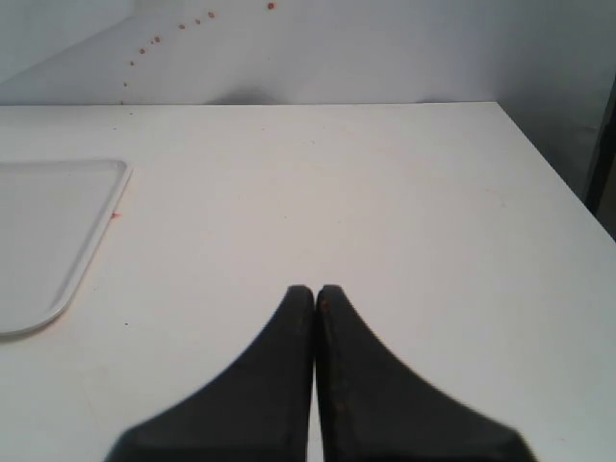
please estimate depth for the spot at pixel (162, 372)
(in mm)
339 millimeters
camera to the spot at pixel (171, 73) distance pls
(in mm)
745 millimeters
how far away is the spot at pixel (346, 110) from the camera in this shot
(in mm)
744 millimeters
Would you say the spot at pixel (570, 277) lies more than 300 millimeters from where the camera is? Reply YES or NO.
YES
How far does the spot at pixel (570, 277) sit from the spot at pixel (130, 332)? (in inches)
14.7 inches
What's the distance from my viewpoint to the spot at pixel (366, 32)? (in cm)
70.9 centimeters
